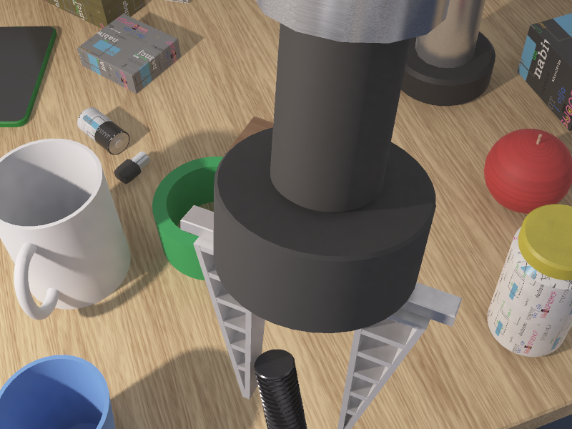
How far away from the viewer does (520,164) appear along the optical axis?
617 millimetres

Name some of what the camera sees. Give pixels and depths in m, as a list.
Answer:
- mug (68, 245): 0.554 m
- battery (103, 131): 0.710 m

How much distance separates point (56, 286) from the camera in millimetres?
589

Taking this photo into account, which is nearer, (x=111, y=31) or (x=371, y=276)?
(x=371, y=276)

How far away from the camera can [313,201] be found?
25.3cm

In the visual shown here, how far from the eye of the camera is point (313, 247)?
24.6 centimetres

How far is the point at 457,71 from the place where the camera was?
732 millimetres

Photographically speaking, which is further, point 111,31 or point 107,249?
point 111,31

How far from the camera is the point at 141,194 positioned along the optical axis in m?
0.692

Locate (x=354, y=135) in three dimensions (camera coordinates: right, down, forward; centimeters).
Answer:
(2.2, -2.5, 23.6)

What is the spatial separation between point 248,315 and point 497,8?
65.0 cm

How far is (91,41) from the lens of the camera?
2.603 feet

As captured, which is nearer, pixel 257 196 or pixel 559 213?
pixel 257 196

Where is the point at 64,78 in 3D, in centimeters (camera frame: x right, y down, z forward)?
(-23.8, -14.6, 79.7)

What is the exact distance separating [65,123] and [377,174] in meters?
0.567

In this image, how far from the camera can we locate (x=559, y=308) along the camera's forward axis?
0.514 metres

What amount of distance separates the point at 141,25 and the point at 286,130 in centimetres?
61.2

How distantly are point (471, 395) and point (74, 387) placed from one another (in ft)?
0.953
